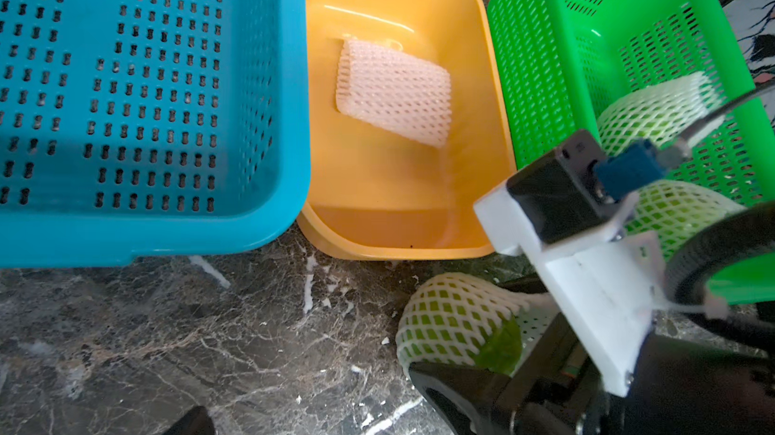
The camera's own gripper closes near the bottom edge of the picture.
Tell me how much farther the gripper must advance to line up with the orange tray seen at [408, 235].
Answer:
17.3 cm
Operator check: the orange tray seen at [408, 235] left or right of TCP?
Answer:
Right
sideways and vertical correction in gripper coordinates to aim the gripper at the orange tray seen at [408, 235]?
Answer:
Right by 3.7 cm; down by 2.4 cm
